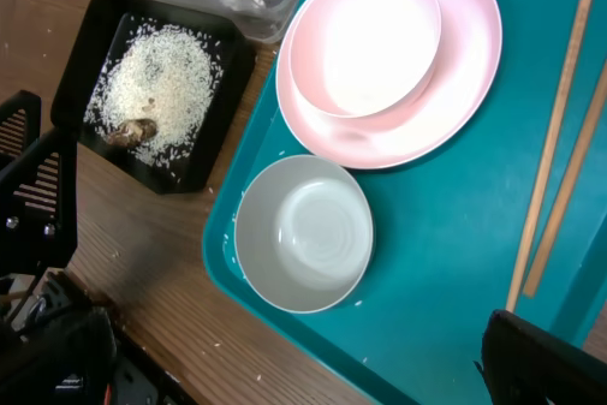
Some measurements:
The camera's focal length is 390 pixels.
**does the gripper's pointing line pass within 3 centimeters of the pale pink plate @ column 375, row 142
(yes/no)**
no

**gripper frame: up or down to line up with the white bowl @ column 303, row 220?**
In the end effector's frame, the vertical direction toward the white bowl @ column 303, row 220 is down.

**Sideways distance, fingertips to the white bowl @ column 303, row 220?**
0.5 centimeters to the right, more or less.

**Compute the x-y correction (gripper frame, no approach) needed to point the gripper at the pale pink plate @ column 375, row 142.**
It's 6.3 centimeters to the right and 2.7 centimeters down.

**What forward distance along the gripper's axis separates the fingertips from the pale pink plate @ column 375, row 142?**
23.2 centimeters.

